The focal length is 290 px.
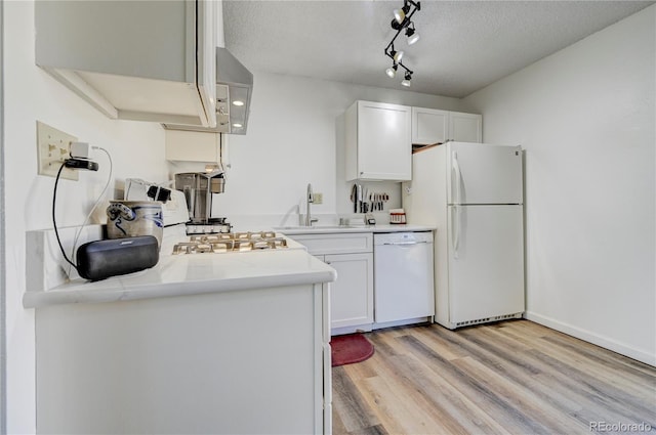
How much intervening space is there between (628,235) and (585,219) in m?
0.28

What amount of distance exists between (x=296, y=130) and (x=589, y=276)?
2758 mm

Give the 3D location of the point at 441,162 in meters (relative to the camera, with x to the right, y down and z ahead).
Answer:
(1.01, -0.49, 2.57)

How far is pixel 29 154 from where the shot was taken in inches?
25.6

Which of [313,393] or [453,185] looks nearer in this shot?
[313,393]

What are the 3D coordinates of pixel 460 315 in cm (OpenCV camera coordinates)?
(113, 84, 245)

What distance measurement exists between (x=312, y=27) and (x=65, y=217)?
6.58 feet

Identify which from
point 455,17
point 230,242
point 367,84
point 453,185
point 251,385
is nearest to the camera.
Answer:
point 251,385

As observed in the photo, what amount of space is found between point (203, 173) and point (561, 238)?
117 inches

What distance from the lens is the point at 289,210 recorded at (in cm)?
283

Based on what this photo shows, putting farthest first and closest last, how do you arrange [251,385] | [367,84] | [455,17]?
[367,84]
[455,17]
[251,385]

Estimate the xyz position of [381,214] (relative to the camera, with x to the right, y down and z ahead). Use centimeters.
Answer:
(59, -3, 313)

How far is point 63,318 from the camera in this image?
65 cm

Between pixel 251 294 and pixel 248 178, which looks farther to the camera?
pixel 248 178

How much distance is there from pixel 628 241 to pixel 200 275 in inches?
107

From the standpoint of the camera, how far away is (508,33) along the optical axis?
2182mm

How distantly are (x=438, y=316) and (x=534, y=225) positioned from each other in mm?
1218

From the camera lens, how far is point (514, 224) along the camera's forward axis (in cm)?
264

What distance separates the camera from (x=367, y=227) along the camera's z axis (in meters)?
2.63

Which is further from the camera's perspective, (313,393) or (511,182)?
(511,182)

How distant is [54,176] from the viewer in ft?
2.41

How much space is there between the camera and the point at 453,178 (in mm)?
2455

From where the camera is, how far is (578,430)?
1.32 meters
